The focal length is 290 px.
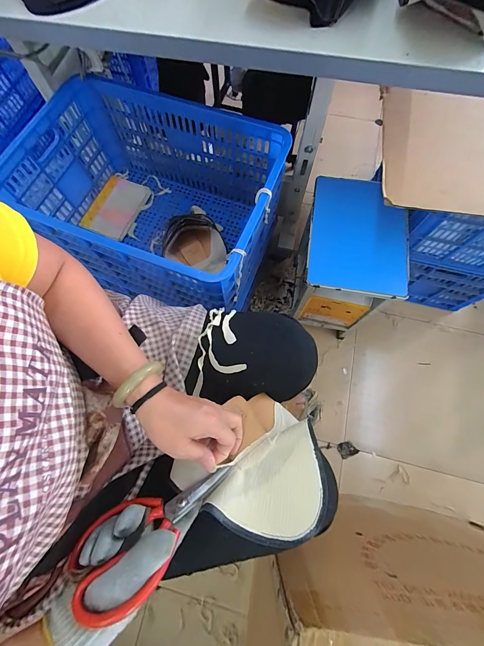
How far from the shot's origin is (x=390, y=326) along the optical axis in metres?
1.087

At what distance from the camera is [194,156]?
2.616 feet

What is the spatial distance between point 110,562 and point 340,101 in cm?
171.8

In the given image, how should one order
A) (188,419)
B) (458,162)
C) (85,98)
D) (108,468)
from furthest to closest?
(85,98)
(458,162)
(108,468)
(188,419)

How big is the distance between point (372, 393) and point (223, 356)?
2.639 feet

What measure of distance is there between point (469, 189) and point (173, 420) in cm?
68.4

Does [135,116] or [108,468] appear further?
[135,116]

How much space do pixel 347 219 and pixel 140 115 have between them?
24.46 inches

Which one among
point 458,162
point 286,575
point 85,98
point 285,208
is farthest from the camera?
point 285,208

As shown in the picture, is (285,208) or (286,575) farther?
(285,208)

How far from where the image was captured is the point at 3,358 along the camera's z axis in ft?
0.670

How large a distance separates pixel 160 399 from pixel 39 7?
767 millimetres

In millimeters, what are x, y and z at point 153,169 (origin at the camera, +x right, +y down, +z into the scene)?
(-300, -525, 947)

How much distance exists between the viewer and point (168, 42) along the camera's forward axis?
48.9 centimetres

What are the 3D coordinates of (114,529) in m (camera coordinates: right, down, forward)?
(-0.132, 0.209, 0.316)

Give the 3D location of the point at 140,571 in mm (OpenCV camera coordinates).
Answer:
(-93, 224, 285)

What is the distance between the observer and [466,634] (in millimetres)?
396

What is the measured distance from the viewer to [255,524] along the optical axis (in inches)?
13.60

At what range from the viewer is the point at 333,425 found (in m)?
1.014

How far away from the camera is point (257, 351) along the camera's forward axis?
1.402 ft

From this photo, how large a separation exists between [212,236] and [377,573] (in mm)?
771

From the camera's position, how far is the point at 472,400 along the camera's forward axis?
3.436 ft
